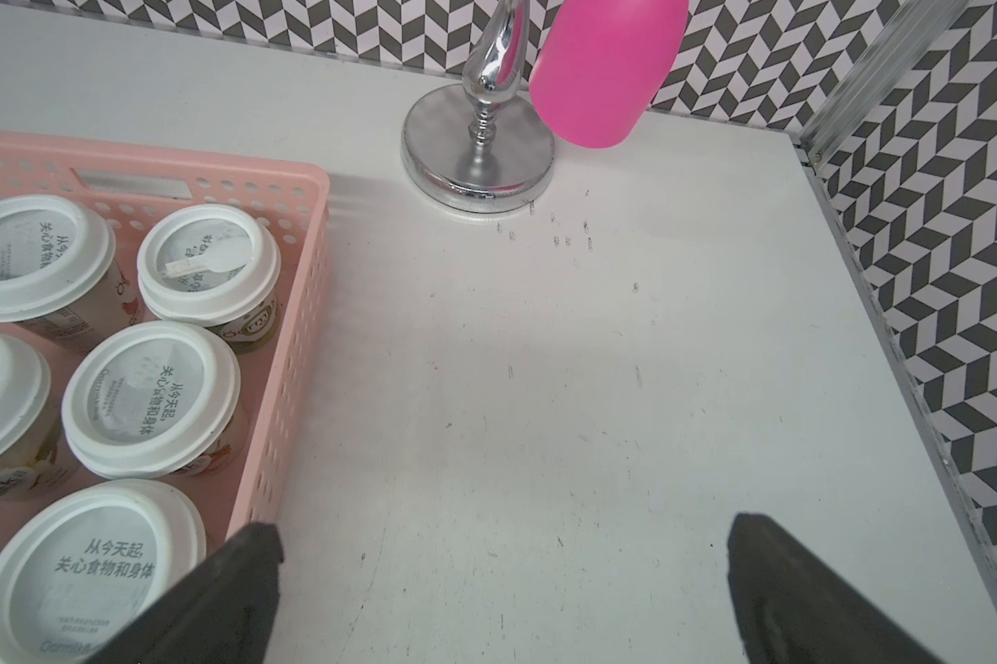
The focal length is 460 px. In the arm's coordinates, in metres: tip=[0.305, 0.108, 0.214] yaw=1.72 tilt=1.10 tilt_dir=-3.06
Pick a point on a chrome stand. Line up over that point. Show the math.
Chrome stand: at (475, 138)
Going straight down, the gripper lands at: (435, 595)
Gap right in the picture ≈ 0.018 m
Gap up in the picture ≈ 0.331 m
Picture right, in the arm's axes = (cos(yaw), sin(yaw)) = (cos(1.72), sin(1.72)) = (-0.149, 0.989)
Picture up, in the arm's axes = (-sin(yaw), cos(yaw)) = (-0.989, -0.149)
Move = gap right × picture right + gap up × picture up = 0.018 × (-0.149, 0.989) + 0.331 × (-0.989, -0.149) = (-0.330, -0.032) m
Target = tip + move = (0.305, 0.108) + (-0.330, -0.032) = (-0.025, 0.076) m
Distance to move = √((-0.330)² + (-0.032)²) = 0.332 m
Lined up already (within 0.02 m)? 0.332 ≥ 0.02, so no
